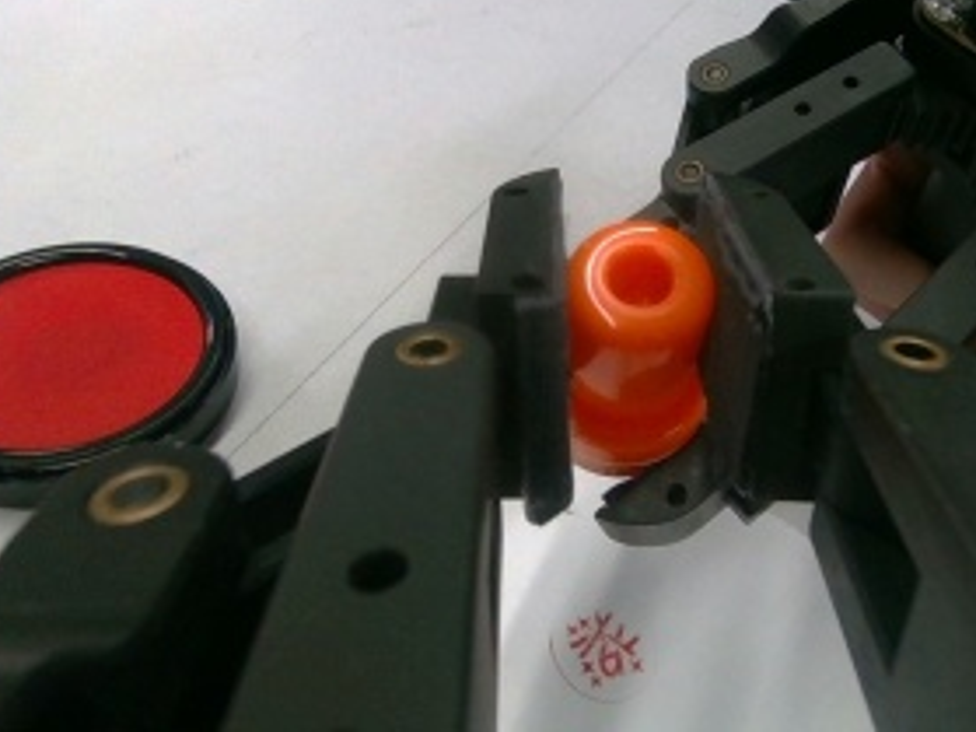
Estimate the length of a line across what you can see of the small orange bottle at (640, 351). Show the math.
True span: about 3.3 cm
Endpoints: (640, 222), (640, 467)
Apparent span = 467 - 222 = 245 px
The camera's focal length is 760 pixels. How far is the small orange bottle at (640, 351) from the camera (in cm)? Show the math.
Distance from the camera = focal length * true span / apparent span = 760 * 3.3 / 245 = 10.2 cm
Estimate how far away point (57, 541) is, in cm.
5.2
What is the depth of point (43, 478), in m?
0.151
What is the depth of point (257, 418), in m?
0.184
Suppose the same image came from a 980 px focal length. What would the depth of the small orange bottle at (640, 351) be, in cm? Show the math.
Distance from the camera = focal length * true span / apparent span = 980 * 3.3 / 245 = 13.2 cm
